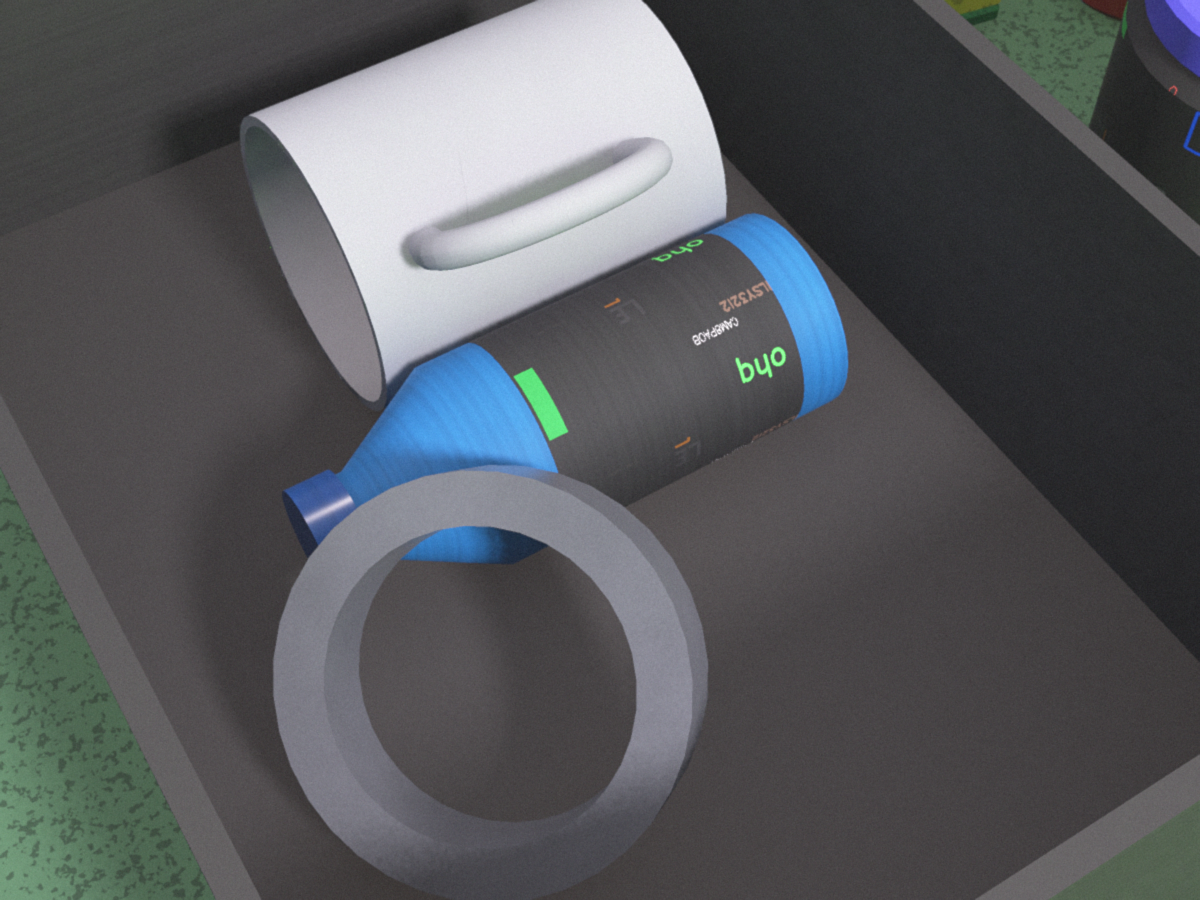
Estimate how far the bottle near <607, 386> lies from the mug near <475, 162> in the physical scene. about 7.0 centimeters
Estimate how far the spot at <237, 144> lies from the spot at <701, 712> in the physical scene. about 28.2 centimeters
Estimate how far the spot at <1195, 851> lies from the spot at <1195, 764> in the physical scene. about 4.4 centimeters
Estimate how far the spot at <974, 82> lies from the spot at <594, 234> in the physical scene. about 10.9 centimeters
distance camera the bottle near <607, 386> about 44.1 centimeters
